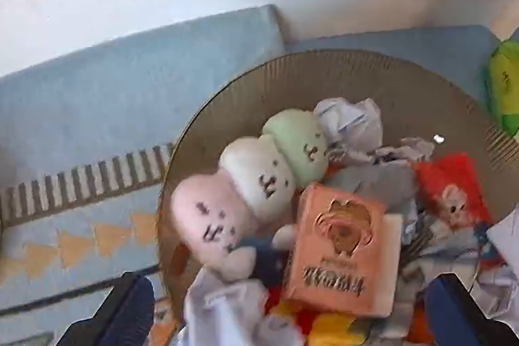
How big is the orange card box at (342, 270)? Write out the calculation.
Actual size ~ 5.7 cm
Edge pixels: (334, 312), (358, 195)
Apparent size = sqrt((358 - 334)**2 + (312 - 195)**2) = 119 px
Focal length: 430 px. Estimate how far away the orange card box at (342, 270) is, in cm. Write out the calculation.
Distance = focal length * actual size / apparent size = 430 * 5.7 / 119 = 20.6 cm
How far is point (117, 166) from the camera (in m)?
0.29
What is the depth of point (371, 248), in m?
0.20
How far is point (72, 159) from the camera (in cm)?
28.2
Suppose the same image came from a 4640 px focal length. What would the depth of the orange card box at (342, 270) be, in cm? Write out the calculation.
Distance = focal length * actual size / apparent size = 4640 * 5.7 / 119 = 222.3 cm
